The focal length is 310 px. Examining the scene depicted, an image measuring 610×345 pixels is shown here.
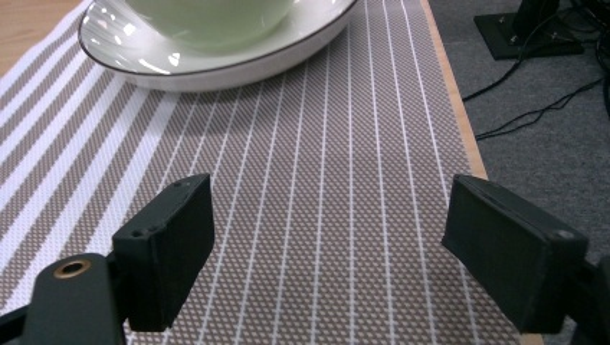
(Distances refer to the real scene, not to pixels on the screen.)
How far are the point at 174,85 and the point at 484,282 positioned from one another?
5.99 inches

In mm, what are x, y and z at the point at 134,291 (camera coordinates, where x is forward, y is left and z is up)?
(66, 36, -25)

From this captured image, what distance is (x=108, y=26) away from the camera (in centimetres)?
20.8

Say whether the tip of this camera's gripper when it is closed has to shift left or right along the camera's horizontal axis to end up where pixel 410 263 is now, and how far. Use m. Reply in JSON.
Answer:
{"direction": "right", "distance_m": 0.030}

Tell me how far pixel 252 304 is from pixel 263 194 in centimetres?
4.6

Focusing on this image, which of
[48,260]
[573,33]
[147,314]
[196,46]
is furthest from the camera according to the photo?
[573,33]

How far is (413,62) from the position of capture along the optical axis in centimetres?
18.1

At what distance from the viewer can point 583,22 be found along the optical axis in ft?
3.924

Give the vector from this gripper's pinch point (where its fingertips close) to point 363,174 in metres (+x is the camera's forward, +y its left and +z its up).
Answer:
(0.027, -0.017, 0.005)

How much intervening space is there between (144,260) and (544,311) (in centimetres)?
8.3

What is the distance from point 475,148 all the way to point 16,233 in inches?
8.45

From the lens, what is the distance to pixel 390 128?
15.3 cm

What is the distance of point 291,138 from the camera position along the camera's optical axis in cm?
15.8

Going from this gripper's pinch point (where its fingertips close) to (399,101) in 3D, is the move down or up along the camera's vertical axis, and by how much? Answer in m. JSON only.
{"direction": "up", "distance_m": 0.044}

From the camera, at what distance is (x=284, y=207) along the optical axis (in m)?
0.134

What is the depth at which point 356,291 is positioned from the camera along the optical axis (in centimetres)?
11.1

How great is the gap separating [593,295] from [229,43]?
0.608 feet

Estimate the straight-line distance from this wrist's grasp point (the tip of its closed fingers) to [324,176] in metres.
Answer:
0.030

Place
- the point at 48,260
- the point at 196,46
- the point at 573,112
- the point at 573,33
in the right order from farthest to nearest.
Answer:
the point at 573,33, the point at 573,112, the point at 196,46, the point at 48,260

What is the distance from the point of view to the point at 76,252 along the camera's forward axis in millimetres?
134

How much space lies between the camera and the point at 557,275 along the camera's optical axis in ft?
0.201

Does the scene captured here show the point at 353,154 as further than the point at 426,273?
Yes

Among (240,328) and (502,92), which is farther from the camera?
(502,92)

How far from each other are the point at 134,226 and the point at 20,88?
0.234 m

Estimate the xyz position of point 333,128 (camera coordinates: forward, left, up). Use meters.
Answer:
(0.158, -0.015, 0.022)

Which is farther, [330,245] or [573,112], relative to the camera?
[573,112]

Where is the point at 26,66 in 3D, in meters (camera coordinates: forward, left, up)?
(0.235, 0.210, 0.080)
